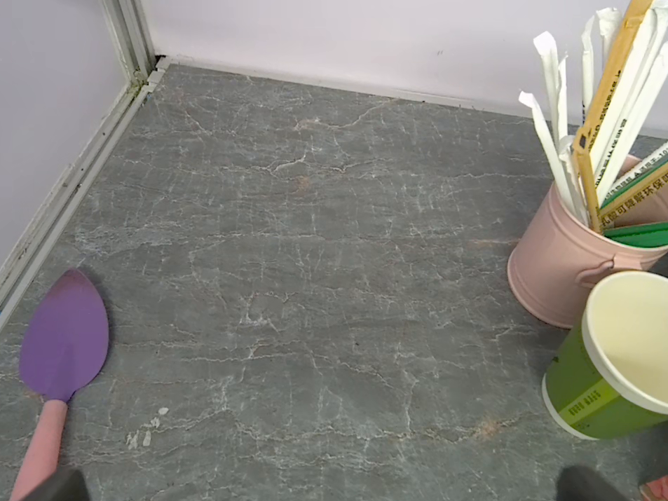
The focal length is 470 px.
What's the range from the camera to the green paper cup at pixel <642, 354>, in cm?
36.3 centimetres

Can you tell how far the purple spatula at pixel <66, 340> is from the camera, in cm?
39.4 centimetres

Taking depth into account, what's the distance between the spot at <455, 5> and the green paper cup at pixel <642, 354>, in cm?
38.6 centimetres

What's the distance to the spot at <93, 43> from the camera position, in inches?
21.9 inches

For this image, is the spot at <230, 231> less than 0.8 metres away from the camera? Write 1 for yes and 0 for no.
1

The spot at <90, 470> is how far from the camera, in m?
0.350 metres

